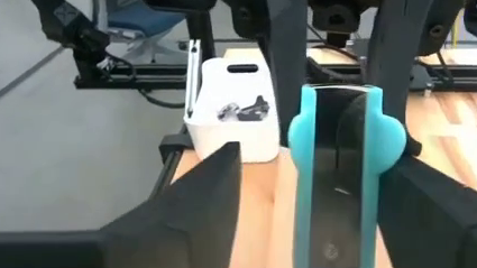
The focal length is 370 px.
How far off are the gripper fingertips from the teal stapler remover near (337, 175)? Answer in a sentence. Distance from the claw tips to the teal stapler remover near (337, 175) is estimated at 1.7 centimetres.
